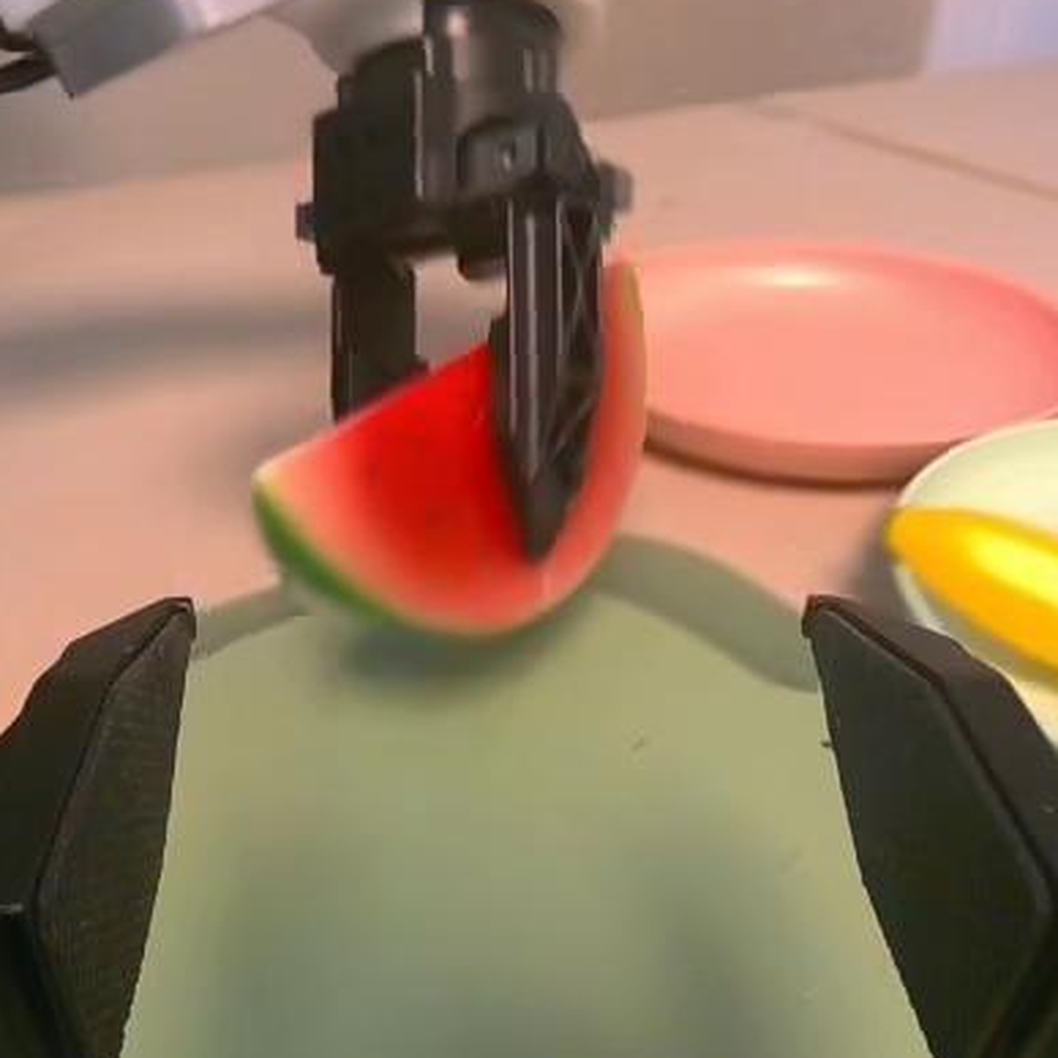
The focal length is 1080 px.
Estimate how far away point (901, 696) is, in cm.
10.6
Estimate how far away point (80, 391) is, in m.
0.438
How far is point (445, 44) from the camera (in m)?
0.249
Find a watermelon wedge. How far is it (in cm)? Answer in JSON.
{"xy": [385, 519], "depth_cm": 22.1}
